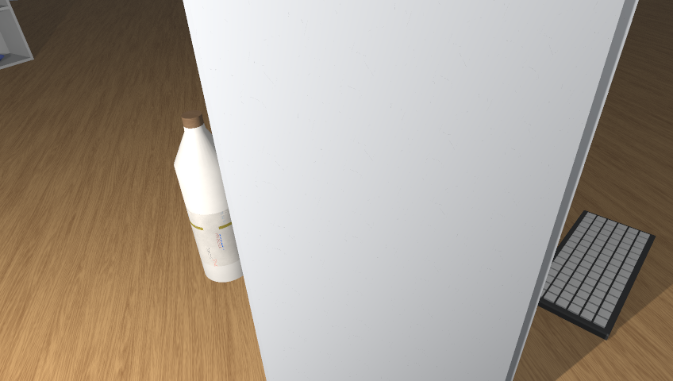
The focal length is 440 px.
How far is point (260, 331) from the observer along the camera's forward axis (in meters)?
0.37

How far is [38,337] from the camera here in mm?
709

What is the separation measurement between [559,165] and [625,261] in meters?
0.59

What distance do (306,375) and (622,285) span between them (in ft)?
1.97

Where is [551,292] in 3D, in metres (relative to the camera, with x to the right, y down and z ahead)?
(0.358, 0.170, 0.726)

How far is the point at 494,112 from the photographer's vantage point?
0.29 m

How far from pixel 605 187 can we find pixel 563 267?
1.117 ft

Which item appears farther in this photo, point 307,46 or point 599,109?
point 599,109

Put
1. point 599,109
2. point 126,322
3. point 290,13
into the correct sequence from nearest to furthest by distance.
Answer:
point 290,13, point 599,109, point 126,322

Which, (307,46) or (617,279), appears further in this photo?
(617,279)

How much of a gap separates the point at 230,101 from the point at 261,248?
0.11 meters

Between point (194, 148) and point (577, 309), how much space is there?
0.65 m

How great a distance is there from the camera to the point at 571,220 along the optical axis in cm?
90.4

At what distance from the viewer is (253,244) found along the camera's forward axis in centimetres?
31.5

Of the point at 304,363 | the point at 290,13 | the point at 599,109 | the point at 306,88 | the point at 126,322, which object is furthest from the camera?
the point at 126,322

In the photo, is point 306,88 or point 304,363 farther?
point 304,363

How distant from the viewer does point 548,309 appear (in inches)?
28.00

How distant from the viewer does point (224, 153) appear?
10.66 inches

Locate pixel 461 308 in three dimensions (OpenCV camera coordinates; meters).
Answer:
(0.115, 0.108, 0.402)

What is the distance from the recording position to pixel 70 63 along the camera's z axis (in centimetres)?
191.2

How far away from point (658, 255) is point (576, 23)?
0.74 meters

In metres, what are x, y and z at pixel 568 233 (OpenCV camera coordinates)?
(0.451, 0.084, 0.849)

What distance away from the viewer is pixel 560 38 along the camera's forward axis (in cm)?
27.0
